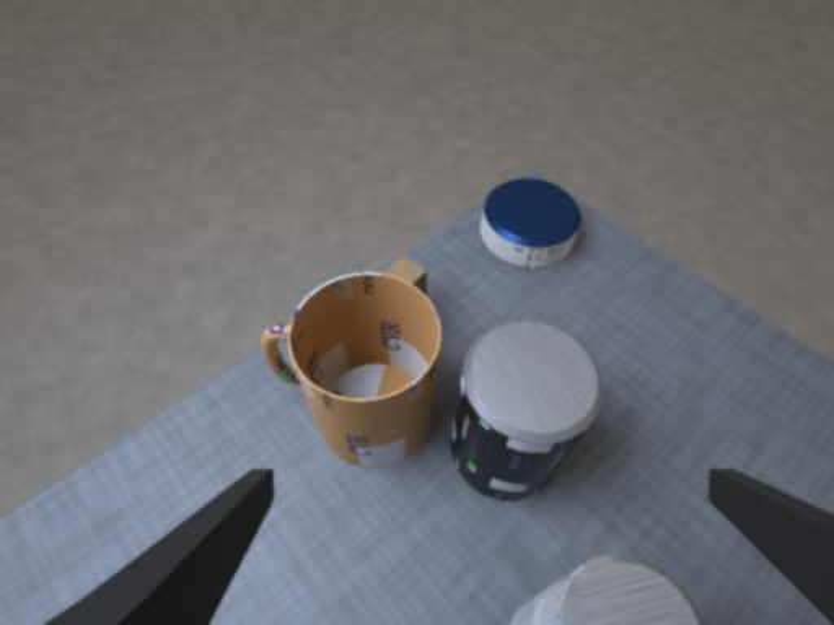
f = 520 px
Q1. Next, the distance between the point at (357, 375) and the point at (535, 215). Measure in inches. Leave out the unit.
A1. 8.0

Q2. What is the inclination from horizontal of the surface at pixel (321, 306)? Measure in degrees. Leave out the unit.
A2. 90

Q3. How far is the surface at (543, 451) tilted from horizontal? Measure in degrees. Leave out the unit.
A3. 90

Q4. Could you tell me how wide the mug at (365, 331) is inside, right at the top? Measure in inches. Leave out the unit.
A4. 3.2

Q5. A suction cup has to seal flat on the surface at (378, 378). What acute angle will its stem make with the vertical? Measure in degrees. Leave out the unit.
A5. 0

